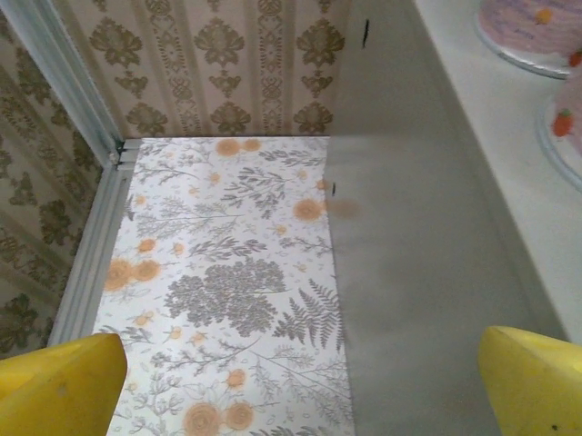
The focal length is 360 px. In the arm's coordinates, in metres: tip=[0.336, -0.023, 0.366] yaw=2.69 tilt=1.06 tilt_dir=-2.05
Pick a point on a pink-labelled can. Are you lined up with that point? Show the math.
Pink-labelled can: pixel (536, 34)
Going straight down, the gripper lands at: (287, 435)
Gap right in the image: about 0.103 m
Gap up in the image: about 0.127 m
Image right, in the arm's axes = (cos(yaw), sin(yaw)) = (cos(2.69), sin(2.69)) = (-0.900, 0.436)
Image up, in the arm's axes = (-sin(yaw), cos(yaw)) = (-0.436, -0.900)
Move = gap right * image right + gap up * image up = 0.103 * (-0.900, 0.436) + 0.127 * (-0.436, -0.900) = (-0.148, -0.069) m
Target = tip + move = (0.336, -0.023) + (-0.148, -0.069) = (0.188, -0.092) m
Distance to move = sqrt((-0.148)^2 + (-0.069)^2) = 0.163 m
Lined up (within 0.02 m)? 0.163 >= 0.02, so no
